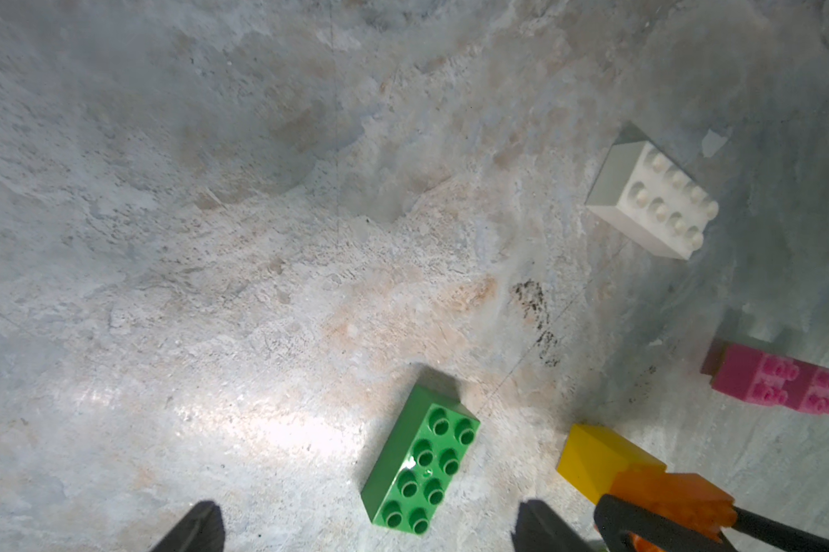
**Question:** Where is the white brick seen at <654, 199> left-right relative to the gripper fingers, and how far?
**Answer:** 14.2 centimeters to the right.

**Question:** Suppose you drive the end effector forward by 7.1 centimeters. Would you still come up short of the white brick seen at <654, 199>?
**Answer:** Yes.

